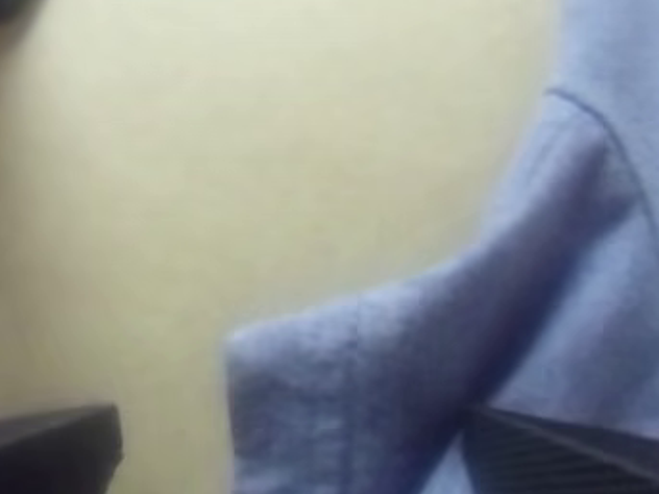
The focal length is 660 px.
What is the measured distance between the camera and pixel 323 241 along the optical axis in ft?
0.43

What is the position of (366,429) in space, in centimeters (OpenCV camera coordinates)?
(0.6, 3.1, 11.1)

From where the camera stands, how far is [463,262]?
0.11 m

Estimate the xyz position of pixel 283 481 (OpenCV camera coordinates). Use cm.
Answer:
(-0.8, 4.3, 11.5)

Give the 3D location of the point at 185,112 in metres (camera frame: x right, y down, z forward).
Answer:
(-0.030, -0.028, 0.133)

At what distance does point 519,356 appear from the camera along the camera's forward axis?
0.12 meters

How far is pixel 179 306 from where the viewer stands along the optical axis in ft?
0.42

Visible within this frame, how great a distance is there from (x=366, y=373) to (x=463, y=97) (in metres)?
0.06

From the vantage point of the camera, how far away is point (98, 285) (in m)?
0.13

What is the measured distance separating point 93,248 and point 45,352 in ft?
0.08

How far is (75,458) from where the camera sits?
0.09 meters

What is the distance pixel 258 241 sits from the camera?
130 mm

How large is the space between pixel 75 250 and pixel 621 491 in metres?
0.11

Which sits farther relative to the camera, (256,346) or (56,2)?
(56,2)

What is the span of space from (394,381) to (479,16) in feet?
0.27

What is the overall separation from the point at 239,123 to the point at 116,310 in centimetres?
4.5

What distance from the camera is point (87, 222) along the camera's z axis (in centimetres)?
12.9

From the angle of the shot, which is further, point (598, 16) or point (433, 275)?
point (598, 16)

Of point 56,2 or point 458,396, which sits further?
point 56,2

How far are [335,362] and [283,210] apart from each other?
0.04 m

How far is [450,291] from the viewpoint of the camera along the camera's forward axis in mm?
111
